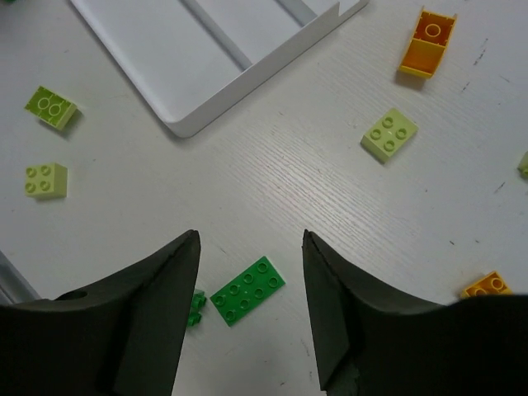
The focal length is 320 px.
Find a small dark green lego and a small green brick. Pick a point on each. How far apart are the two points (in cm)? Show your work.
Small dark green lego: at (244, 293), depth ≈ 29.0 cm
Small green brick: at (391, 132), depth ≈ 29.5 cm
Gap across the image ≈ 19.8 cm
Depth gap = 29.5 - 29.0 = 0.5 cm
Distance = sqrt(gap across the image^2 + depth gap^2) = sqrt(19.8^2 + 0.5^2) = 19.8 cm
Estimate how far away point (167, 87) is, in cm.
34.8
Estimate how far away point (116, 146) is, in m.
0.343
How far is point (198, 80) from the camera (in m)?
0.345
